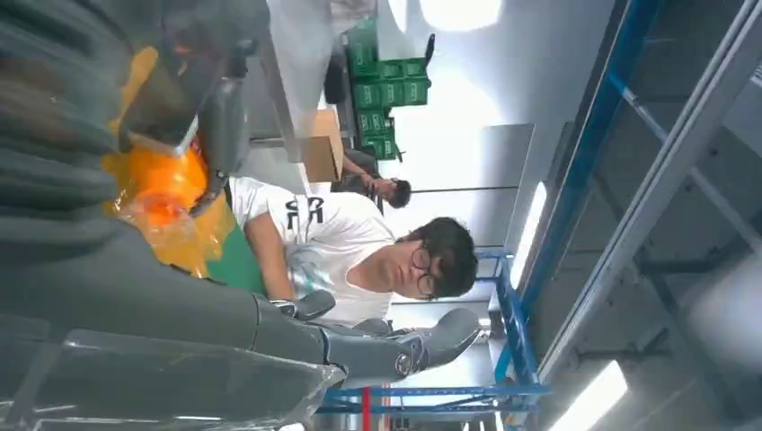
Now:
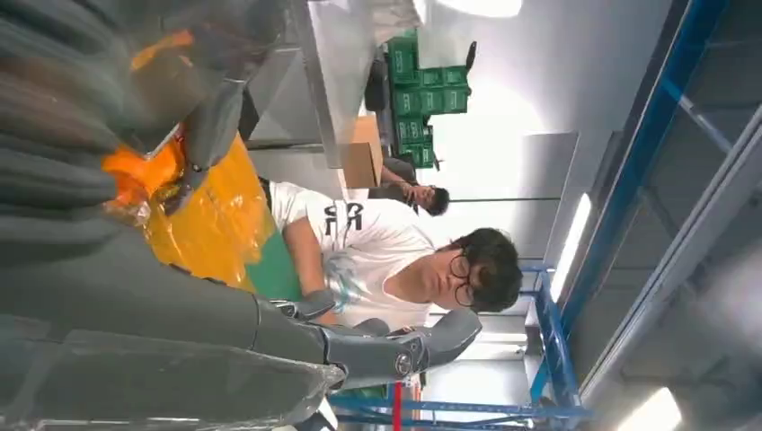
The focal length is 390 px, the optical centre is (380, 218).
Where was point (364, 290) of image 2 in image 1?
[327, 281]
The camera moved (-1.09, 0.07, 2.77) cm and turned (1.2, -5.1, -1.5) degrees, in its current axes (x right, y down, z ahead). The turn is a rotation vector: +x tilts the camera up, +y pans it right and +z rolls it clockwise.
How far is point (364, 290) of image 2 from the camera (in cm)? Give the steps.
Same point in image 1: (327, 281)
Lens distortion: small
With the camera's turn undone = (327, 281) rotated by (-1.2, 5.1, 1.5) degrees = (360, 288)
Parallax in x = 360 - 364 = -4 px, too small to triangulate
Depth ≈ 108.7 cm
